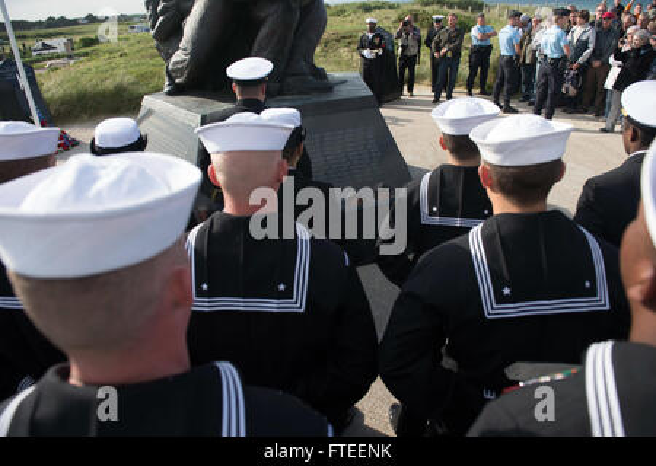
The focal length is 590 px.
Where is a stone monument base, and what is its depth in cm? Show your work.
Location: (325, 120)
Edge pixels: (142, 114), (395, 143)
Size in the image = √((395 - 142)² + (143 - 114)²) = 255 px
Physical size ≈ 188.8 cm
Depth = focal length · physical size / size in the image = 590 · 188.8 / 255 = 436.8 cm
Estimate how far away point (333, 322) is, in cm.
242.1
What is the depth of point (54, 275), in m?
1.805
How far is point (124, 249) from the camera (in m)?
1.834
